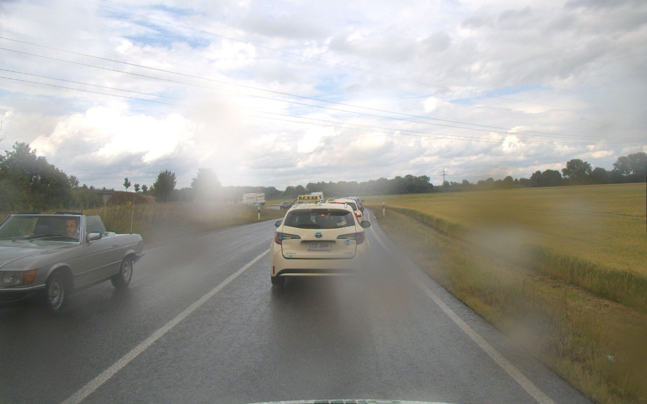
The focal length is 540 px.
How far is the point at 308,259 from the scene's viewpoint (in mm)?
8706

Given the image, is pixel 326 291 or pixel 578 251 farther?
pixel 578 251

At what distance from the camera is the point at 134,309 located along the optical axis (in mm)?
7785

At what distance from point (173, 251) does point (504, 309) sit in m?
11.7

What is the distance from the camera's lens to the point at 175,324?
675 cm

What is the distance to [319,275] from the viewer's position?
8.78 meters

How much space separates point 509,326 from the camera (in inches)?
262

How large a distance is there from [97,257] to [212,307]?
1910 mm

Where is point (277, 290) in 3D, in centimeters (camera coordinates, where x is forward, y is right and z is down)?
(890, -85, 143)

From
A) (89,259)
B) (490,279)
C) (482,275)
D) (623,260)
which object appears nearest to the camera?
(89,259)

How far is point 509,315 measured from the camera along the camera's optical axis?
24.1 feet

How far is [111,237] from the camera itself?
883 cm

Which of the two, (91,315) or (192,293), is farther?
(192,293)

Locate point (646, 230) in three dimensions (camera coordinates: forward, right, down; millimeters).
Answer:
(24394, 14226, 1370)

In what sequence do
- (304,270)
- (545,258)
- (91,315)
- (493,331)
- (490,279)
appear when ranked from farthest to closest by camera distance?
(545,258)
(490,279)
(304,270)
(91,315)
(493,331)

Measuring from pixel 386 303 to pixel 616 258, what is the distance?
9151mm

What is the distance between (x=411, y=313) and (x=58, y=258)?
4.81 m

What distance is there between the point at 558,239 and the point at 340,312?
14.7m

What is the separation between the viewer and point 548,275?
15192mm

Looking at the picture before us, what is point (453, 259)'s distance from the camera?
13660mm

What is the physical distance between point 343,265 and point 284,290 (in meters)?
1.20

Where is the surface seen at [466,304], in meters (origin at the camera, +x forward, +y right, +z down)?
(8.05, 2.04, 1.50)

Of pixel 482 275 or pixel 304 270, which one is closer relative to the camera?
pixel 304 270
